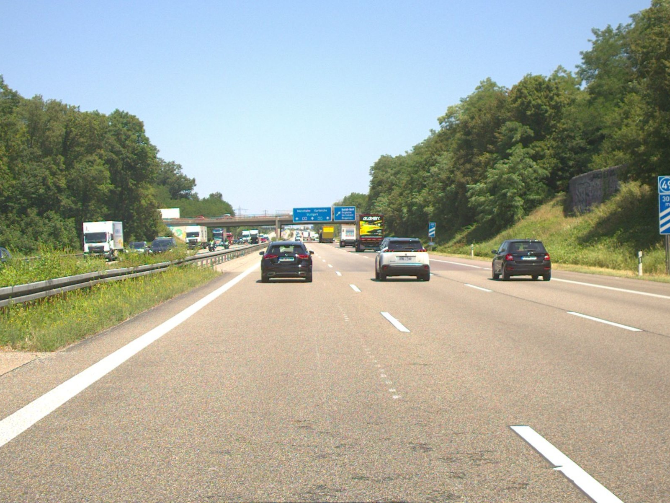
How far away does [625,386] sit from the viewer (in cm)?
1472

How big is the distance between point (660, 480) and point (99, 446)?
4.05 metres

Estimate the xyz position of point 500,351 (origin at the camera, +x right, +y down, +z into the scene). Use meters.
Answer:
(2.20, 1.33, 19.18)

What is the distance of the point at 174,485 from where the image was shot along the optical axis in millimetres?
8809

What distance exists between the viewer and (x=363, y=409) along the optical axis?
12.7 meters

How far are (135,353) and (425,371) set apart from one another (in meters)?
4.34

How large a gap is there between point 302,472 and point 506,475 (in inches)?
51.5

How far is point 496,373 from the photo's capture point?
1611 cm

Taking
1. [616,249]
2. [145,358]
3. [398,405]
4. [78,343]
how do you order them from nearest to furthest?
[398,405]
[145,358]
[78,343]
[616,249]

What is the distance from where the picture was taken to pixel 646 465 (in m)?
9.67

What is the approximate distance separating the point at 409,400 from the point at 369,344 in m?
6.96

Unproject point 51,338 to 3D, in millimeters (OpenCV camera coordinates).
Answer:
(-4118, 1250, 20813)

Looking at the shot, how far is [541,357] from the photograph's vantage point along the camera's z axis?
59.8 feet

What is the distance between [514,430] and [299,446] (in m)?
1.94

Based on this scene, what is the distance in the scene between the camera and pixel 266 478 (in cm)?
896

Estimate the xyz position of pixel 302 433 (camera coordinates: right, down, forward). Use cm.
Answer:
(-25, 140, 1111)

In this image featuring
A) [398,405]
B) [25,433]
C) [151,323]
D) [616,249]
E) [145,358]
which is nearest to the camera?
[25,433]

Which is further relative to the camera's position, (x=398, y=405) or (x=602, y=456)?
(x=398, y=405)

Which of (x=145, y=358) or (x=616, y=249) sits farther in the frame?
(x=616, y=249)

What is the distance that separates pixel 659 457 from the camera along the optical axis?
9.97m

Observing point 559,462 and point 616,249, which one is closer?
point 559,462

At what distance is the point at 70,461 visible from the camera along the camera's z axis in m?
9.67

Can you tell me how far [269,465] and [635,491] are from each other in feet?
7.86
